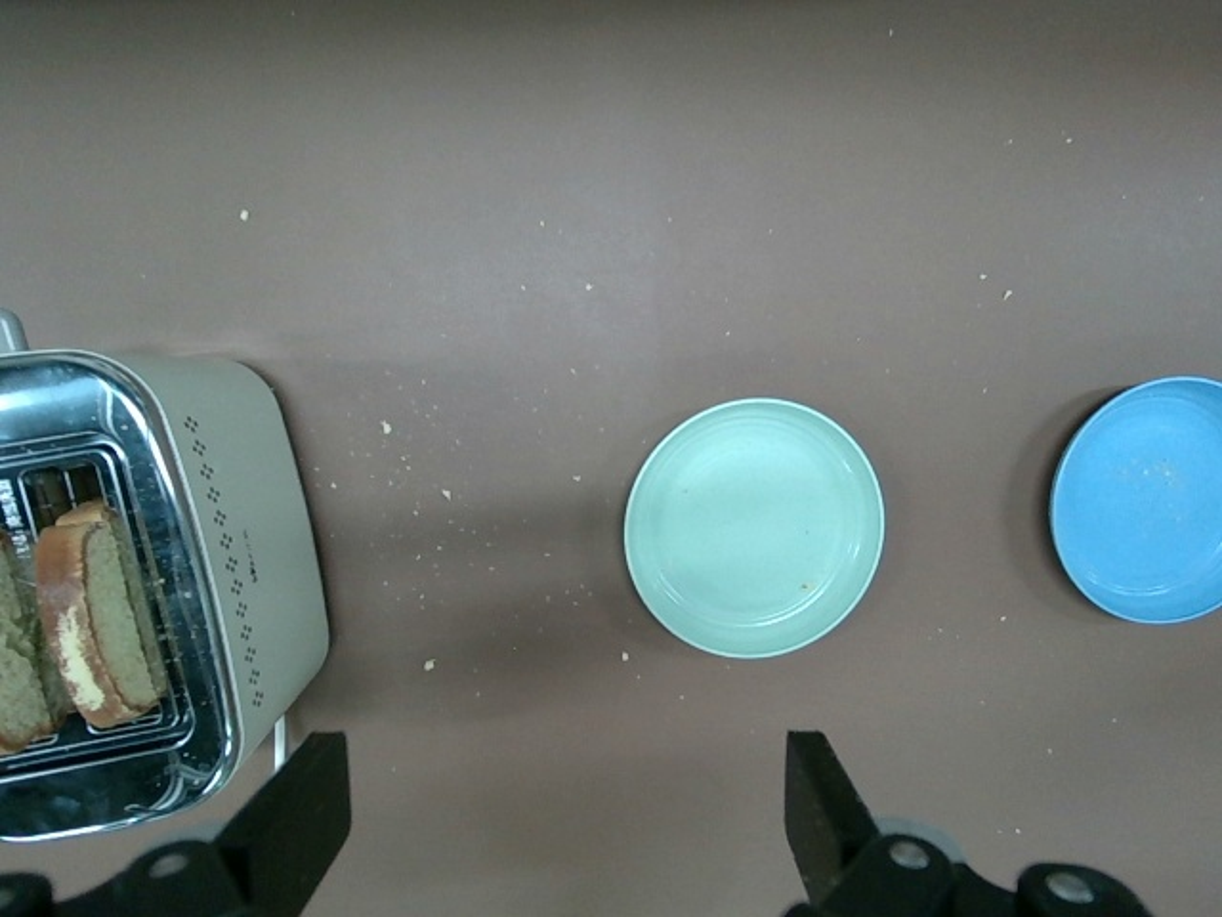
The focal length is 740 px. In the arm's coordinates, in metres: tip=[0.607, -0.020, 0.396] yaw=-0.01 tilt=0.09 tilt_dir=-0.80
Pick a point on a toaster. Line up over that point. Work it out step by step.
Toaster: at (172, 438)
Where the gripper would land: (571, 470)
Gap right in the image ≈ -0.201 m
Gap up in the image ≈ 0.048 m
Image right, in the arm's axes = (cos(yaw), sin(yaw)) = (cos(-0.01), sin(-0.01)) = (1.000, -0.010)
Image up, in the arm's axes = (-sin(yaw), cos(yaw)) = (0.010, 1.000)
Move = gap right · image right + gap up · image up = -0.201 · (1.000, -0.010) + 0.048 · (0.010, 1.000) = (-0.201, 0.050) m
New position = tip + move = (0.607, -0.020) + (-0.201, 0.050) = (0.406, 0.030) m
Distance to move = √((-0.201)² + 0.050²) = 0.207 m
Already lined up (within 0.02 m)? 0.207 ≥ 0.02, so no
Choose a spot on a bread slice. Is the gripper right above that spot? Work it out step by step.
Bread slice: at (86, 612)
Where the gripper would land: (571, 470)
Gap right in the image ≈ -0.217 m
Gap up in the image ≈ -0.023 m
Image right, in the arm's axes = (cos(yaw), sin(yaw)) = (cos(-0.01), sin(-0.01)) = (1.000, -0.010)
Image up, in the arm's axes = (-sin(yaw), cos(yaw)) = (0.010, 1.000)
Move = gap right · image right + gap up · image up = -0.217 · (1.000, -0.010) + (-0.023) · (0.010, 1.000) = (-0.217, -0.021) m
New position = tip + move = (0.607, -0.020) + (-0.217, -0.021) = (0.390, -0.041) m
Distance to move = √((-0.217)² + (-0.021)²) = 0.218 m
Lined up (within 0.02 m)? 0.218 ≥ 0.02, so no
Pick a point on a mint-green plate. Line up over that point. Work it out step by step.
Mint-green plate: at (753, 524)
Where the gripper would land: (571, 470)
Gap right in the image ≈ 0.138 m
Gap up in the image ≈ -0.046 m
Image right, in the arm's axes = (cos(yaw), sin(yaw)) = (cos(-0.01), sin(-0.01)) = (1.000, -0.010)
Image up, in the arm's axes = (-sin(yaw), cos(yaw)) = (0.010, 1.000)
Move = gap right · image right + gap up · image up = 0.138 · (1.000, -0.010) + (-0.046) · (0.010, 1.000) = (0.138, -0.047) m
New position = tip + move = (0.607, -0.020) + (0.138, -0.047) = (0.745, -0.067) m
Distance to move = √(0.138² + (-0.047)²) = 0.146 m
Already lined up (within 0.02 m)? 0.146 ≥ 0.02, so no
